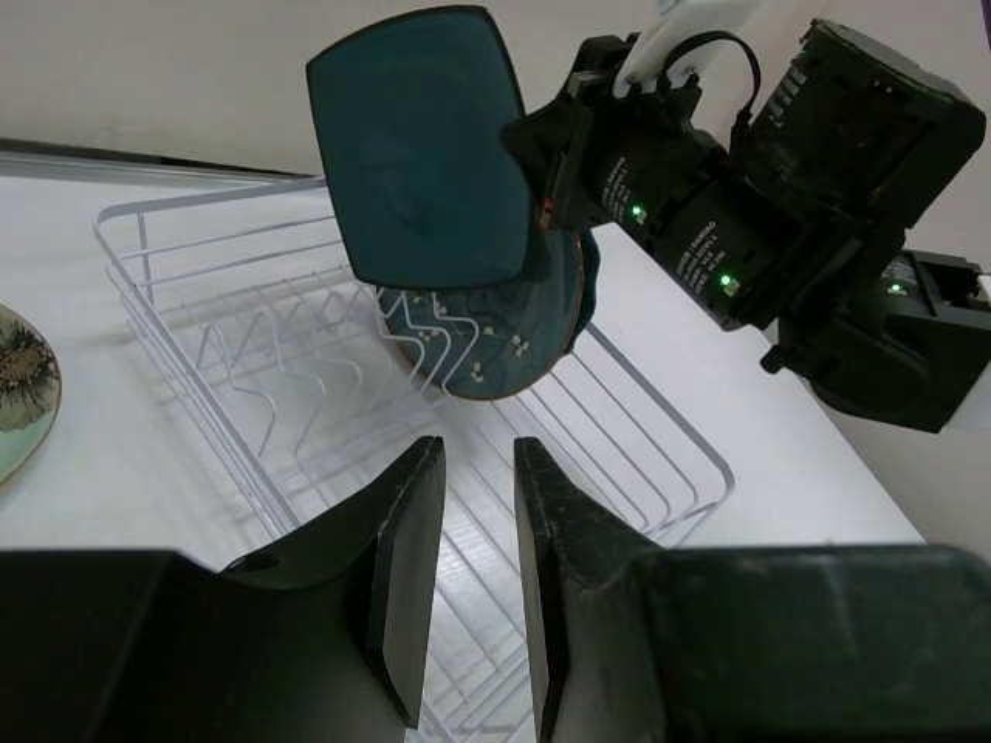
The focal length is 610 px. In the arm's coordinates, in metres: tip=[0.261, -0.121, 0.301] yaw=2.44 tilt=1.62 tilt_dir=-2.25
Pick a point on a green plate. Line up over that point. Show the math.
Green plate: pixel (28, 367)
Spot straight below the gripper: (293, 722)
Gap right in the picture ~ -0.217 m
Gap up in the picture ~ 0.186 m
Picture right, in the arm's axes = (cos(yaw), sin(yaw)) = (cos(2.44), sin(2.44)) = (-0.764, 0.645)
Picture up, in the arm's axes = (-sin(yaw), cos(yaw)) = (-0.645, -0.764)
Move = gap right * picture right + gap up * picture up = -0.217 * (-0.764, 0.645) + 0.186 * (-0.645, -0.764) = (0.046, -0.282) m
Goal = tip + move = (0.261, -0.121) + (0.046, -0.282) = (0.307, -0.403) m
Length of the move = sqrt(0.046**2 + (-0.282)**2) = 0.286 m
Already lined up (within 0.02 m)? 0.286 >= 0.02, so no
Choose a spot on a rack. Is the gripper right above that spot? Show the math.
Rack: pixel (253, 316)
Spot straight below the gripper: (293, 722)
Gap right in the picture ~ -0.103 m
Gap up in the picture ~ 0.306 m
Picture right, in the arm's axes = (cos(yaw), sin(yaw)) = (cos(2.44), sin(2.44)) = (-0.764, 0.645)
Picture up, in the arm's axes = (-sin(yaw), cos(yaw)) = (-0.645, -0.764)
Move = gap right * picture right + gap up * picture up = -0.103 * (-0.764, 0.645) + 0.306 * (-0.645, -0.764) = (-0.119, -0.300) m
Goal = tip + move = (0.261, -0.121) + (-0.119, -0.300) = (0.142, -0.421) m
Length of the move = sqrt((-0.119)**2 + (-0.300)**2) = 0.323 m
Lined up (within 0.02 m)? 0.323 >= 0.02, so no
